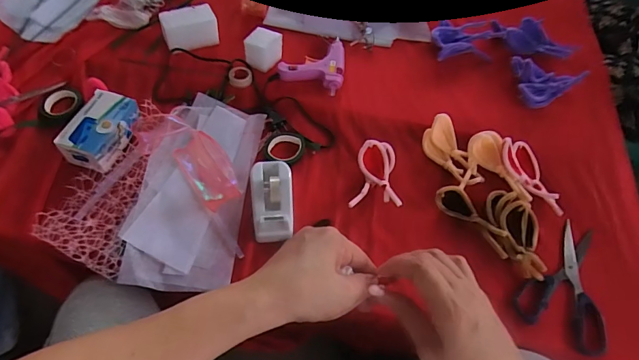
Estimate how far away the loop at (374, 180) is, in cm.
57.3
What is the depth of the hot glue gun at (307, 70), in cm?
68.1
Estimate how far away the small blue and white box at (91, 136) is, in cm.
56.9
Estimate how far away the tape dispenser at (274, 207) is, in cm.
53.0
